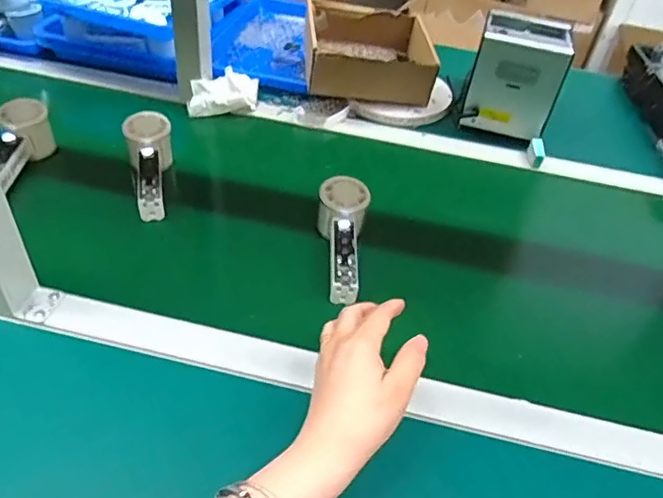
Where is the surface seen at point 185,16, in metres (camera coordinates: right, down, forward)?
(-0.203, -0.324, 0.754)

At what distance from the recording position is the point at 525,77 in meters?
0.767

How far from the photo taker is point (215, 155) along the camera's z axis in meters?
0.878

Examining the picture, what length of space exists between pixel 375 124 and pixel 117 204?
0.398 m

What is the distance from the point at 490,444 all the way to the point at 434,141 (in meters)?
0.503

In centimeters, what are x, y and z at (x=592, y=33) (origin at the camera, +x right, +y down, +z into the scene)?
(112.0, -92.5, 233.4)

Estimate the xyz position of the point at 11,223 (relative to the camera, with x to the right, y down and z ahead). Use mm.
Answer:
(-281, -22, 475)

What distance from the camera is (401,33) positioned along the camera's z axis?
951 millimetres

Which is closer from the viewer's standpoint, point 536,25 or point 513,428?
point 513,428

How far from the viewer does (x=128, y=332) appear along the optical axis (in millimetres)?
509

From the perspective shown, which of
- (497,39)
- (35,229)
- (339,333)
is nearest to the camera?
(339,333)

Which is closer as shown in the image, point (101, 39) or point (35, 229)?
point (35, 229)

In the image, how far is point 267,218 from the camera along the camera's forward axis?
0.682 m

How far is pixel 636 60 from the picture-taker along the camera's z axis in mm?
1034

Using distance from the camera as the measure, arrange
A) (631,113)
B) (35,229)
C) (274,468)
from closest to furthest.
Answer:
(274,468), (35,229), (631,113)

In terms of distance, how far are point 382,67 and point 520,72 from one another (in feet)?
0.641

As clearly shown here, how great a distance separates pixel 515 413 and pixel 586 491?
78 mm

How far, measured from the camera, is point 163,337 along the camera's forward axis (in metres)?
0.509

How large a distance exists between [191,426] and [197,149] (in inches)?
20.54

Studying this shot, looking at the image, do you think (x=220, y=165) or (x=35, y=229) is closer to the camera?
(x=35, y=229)

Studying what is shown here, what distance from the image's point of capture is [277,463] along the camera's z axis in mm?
357

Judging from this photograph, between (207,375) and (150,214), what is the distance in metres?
0.228

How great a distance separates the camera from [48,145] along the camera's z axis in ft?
2.309
